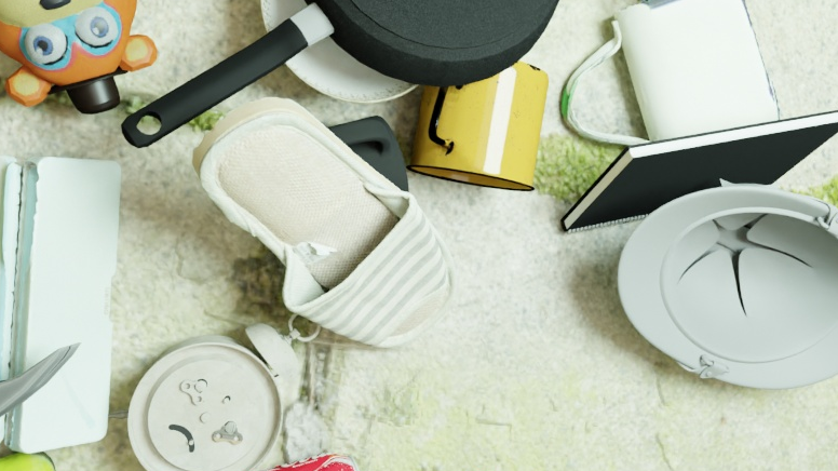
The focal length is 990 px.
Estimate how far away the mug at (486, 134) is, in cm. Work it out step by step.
Opposite edges: (416, 126), (542, 126)
Actual size ~ 9.7 cm
Size in pixels = 542 - 416 = 126 px
Depth = focal length * actual size / size in pixels = 990 * 9.7 / 126 = 76.2 cm
